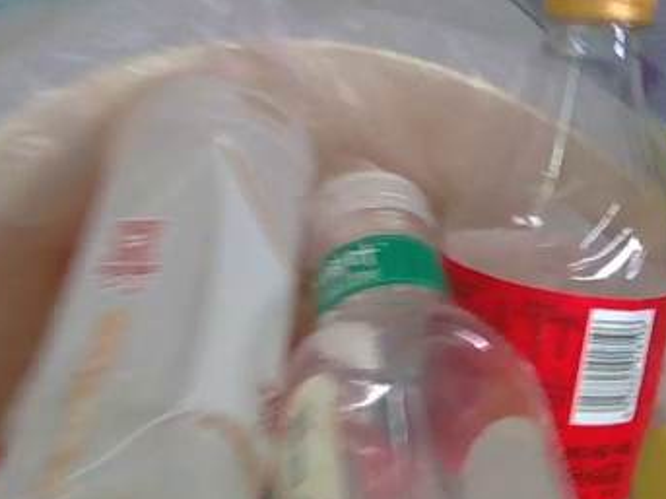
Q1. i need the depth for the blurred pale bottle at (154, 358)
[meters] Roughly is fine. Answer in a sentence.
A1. The range from the camera to the blurred pale bottle at (154, 358) is 0.18 meters.

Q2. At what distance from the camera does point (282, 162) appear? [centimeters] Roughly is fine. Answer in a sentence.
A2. The distance from the camera to point (282, 162) is 23 centimeters.

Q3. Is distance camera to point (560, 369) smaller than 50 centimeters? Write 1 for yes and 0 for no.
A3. 1

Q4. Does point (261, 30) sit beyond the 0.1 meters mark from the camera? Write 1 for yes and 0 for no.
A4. 1

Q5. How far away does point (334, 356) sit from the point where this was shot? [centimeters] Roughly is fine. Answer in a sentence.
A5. Measured from the camera, point (334, 356) is 20 centimeters away.

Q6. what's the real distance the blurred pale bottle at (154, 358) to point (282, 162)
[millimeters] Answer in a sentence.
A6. A straight line from the blurred pale bottle at (154, 358) to point (282, 162) would be 76 millimeters long.

